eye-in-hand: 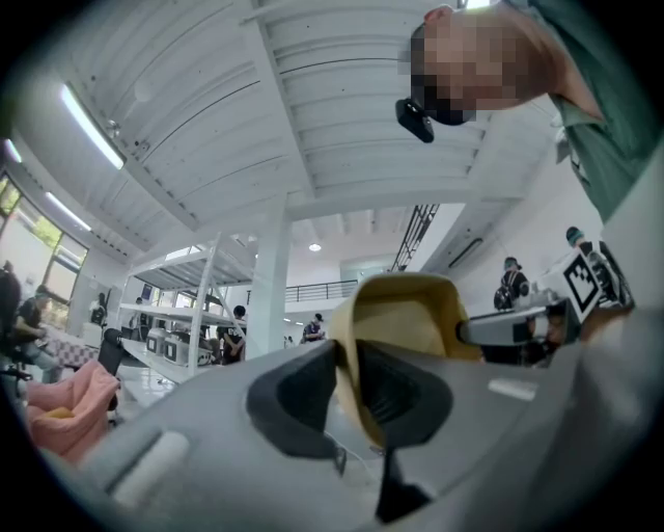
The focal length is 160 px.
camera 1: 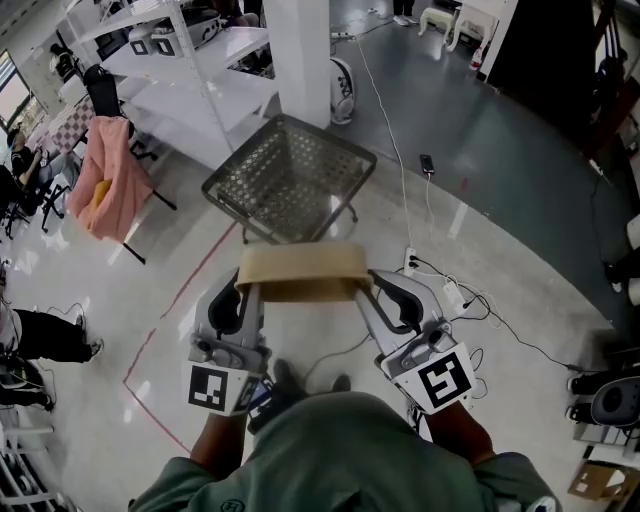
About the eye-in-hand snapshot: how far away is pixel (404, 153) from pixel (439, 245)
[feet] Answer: 6 ft
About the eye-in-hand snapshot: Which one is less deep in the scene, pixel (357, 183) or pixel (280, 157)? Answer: pixel (280, 157)
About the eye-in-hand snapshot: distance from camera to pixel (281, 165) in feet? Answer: 5 ft
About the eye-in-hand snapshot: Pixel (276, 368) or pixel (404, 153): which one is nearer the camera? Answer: pixel (276, 368)
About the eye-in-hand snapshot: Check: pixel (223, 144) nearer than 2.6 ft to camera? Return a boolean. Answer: false
